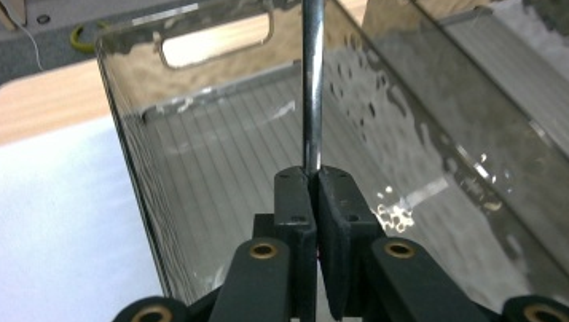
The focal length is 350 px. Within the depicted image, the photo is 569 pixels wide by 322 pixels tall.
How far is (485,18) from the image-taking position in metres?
0.34

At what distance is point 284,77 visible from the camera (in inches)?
11.56

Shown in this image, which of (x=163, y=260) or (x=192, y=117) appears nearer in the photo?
(x=163, y=260)

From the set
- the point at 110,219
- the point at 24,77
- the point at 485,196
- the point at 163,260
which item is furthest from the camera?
the point at 24,77

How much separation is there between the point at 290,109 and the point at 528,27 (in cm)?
23.6

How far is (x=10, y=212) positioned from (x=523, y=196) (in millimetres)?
324

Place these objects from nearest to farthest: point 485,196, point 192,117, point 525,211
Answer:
point 485,196, point 525,211, point 192,117

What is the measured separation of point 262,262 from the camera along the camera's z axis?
66 mm

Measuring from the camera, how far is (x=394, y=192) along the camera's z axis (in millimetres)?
237

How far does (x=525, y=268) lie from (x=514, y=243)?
0.49 inches

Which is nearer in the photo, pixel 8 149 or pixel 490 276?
pixel 490 276

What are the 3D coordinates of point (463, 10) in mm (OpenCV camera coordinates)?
(177, -149, 345)

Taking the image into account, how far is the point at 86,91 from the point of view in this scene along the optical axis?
1.004 feet

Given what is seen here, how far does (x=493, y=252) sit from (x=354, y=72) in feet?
0.45

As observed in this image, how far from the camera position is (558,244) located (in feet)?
0.61

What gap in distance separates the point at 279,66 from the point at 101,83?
163 mm

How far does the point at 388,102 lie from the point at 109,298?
0.674ft

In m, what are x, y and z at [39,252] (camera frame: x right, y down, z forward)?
(-0.156, 0.058, 0.214)

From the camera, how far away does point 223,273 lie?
0.684 ft

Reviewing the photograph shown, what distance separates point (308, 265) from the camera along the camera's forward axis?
76mm

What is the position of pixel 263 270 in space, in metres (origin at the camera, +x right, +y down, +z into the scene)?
(-0.004, 0.020, 0.063)

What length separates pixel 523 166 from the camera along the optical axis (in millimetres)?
192

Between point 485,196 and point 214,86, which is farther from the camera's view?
point 214,86
